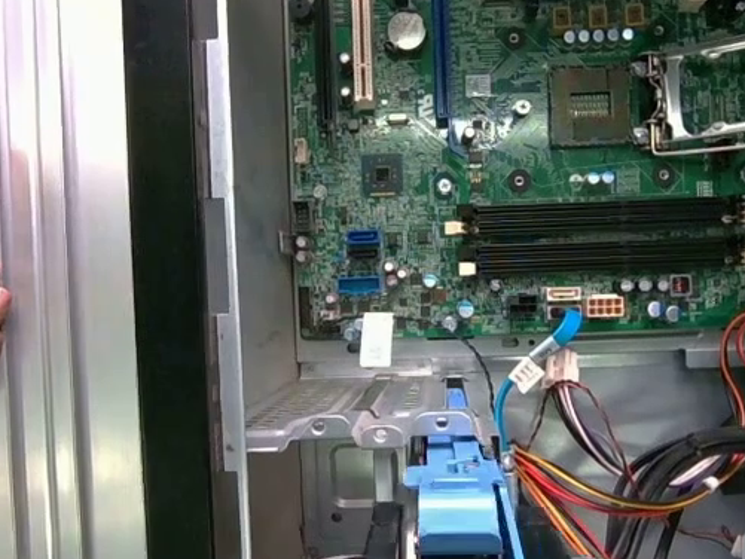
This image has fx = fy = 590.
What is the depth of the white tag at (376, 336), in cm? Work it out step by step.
Real size ≈ 2.4 cm
Edge pixels: (375, 365), (378, 312)
Size in pixels = √((378 - 375)² + (365 - 312)²) = 53 px
Distance = focal length · real size / size in pixels = 590 · 2.4 / 53 = 26.7 cm
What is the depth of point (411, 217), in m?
0.31
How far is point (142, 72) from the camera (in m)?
0.16
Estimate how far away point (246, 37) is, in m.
0.25
